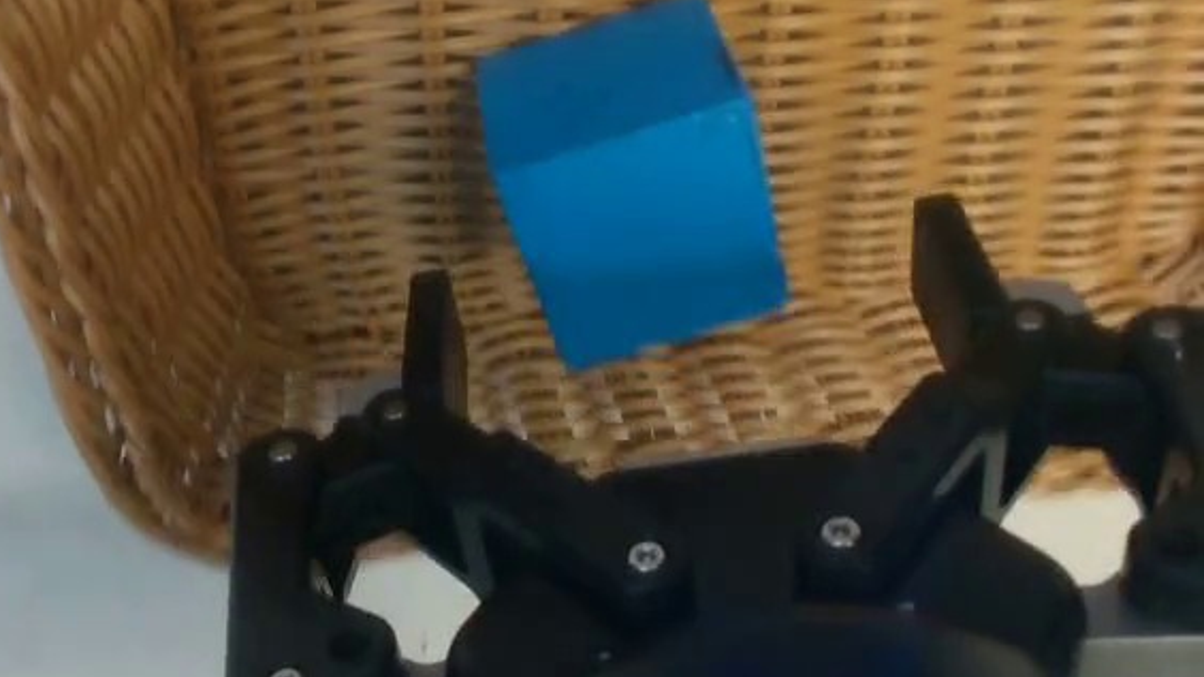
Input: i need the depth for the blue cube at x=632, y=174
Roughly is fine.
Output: 24 centimeters
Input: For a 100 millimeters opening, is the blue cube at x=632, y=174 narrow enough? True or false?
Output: true
